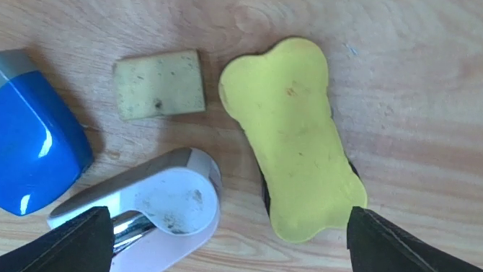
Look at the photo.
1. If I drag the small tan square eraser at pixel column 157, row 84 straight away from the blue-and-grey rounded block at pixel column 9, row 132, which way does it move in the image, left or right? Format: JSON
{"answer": "right"}
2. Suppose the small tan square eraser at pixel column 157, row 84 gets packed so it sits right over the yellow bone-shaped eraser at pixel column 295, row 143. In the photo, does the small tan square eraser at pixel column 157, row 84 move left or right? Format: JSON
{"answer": "right"}
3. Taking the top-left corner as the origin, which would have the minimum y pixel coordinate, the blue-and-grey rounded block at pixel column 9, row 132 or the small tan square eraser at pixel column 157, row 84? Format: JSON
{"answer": "the small tan square eraser"}
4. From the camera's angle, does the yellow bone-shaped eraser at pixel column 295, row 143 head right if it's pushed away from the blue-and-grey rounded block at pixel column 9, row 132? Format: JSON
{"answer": "yes"}
